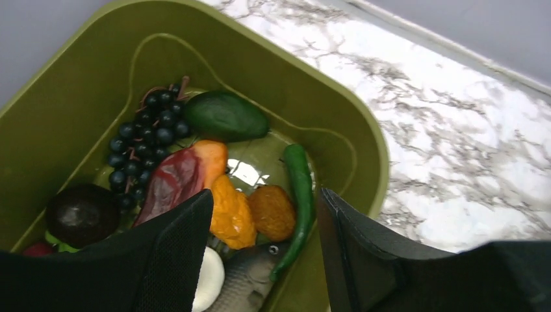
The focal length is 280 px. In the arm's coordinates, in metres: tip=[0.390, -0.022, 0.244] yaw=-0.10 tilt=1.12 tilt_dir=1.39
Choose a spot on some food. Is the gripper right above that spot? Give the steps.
Food: pixel (230, 218)
Spot straight below the gripper: (245, 213)
Gap right in the picture ≈ -0.016 m
Gap up in the picture ≈ -0.006 m
Picture right, in the arm's axes = (cos(yaw), sin(yaw)) = (cos(-0.10), sin(-0.10)) = (0.995, -0.100)
Picture up, in the arm's axes = (-sin(yaw), cos(yaw)) = (0.100, 0.995)
Move = gap right × picture right + gap up × picture up = -0.016 × (0.995, -0.100) + (-0.006) × (0.100, 0.995) = (-0.017, -0.004) m
Goal = tip + move = (0.390, -0.022) + (-0.017, -0.004) = (0.373, -0.026) m
Distance to move = √((-0.017)² + (-0.004)²) = 0.017 m
Lined up (within 0.02 m)? 0.017 < 0.02, so yes
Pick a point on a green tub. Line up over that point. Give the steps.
Green tub: pixel (338, 117)
Spot straight below the gripper: (245, 213)
Gap right in the picture ≈ 0.081 m
Gap up in the picture ≈ 0.085 m
Picture right, in the arm's axes = (cos(yaw), sin(yaw)) = (cos(-0.10), sin(-0.10)) = (0.995, -0.100)
Picture up, in the arm's axes = (-sin(yaw), cos(yaw)) = (0.100, 0.995)
Move = gap right × picture right + gap up × picture up = 0.081 × (0.995, -0.100) + 0.085 × (0.100, 0.995) = (0.089, 0.076) m
Goal = tip + move = (0.390, -0.022) + (0.089, 0.076) = (0.479, 0.054) m
Distance to move = √(0.089² + 0.076²) = 0.117 m
Lined up before moving (within 0.02 m)? 0.117 ≥ 0.02, so no
